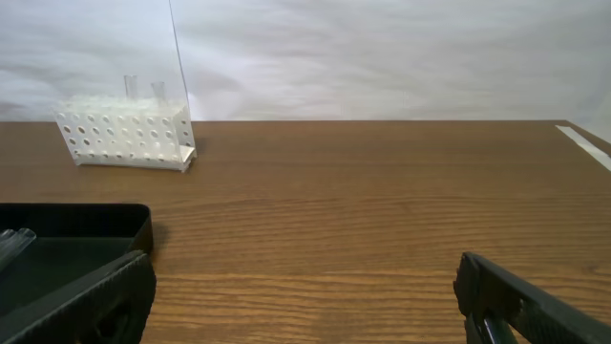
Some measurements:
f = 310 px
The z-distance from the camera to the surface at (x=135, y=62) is 22.0 inches.
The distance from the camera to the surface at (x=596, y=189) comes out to 17.2 inches.
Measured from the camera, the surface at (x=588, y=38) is 21.8 inches away.
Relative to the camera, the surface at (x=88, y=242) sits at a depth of 13.2 inches.
